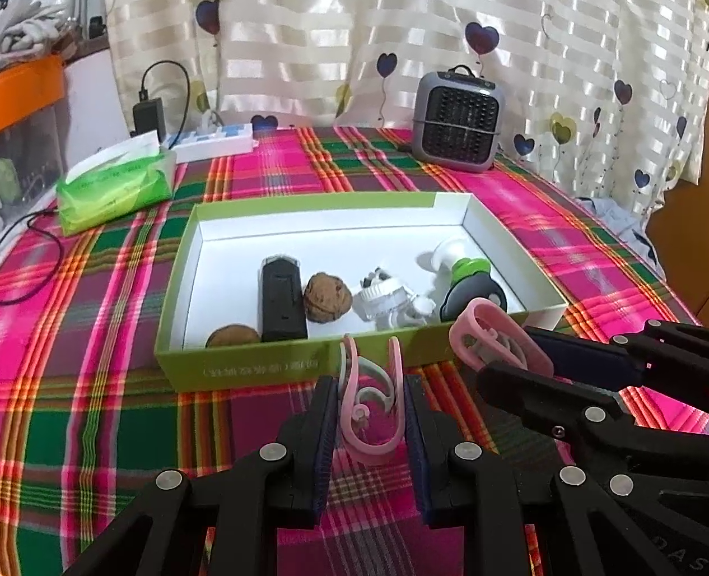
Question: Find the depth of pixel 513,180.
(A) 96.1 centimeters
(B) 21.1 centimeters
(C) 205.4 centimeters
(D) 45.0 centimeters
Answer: D

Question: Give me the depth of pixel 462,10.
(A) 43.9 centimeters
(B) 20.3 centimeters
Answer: A

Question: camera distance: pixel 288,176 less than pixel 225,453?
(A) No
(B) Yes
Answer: A

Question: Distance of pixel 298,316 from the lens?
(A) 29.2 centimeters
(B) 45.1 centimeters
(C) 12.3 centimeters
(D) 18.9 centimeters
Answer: D

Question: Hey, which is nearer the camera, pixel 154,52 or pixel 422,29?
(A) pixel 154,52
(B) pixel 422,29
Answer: A

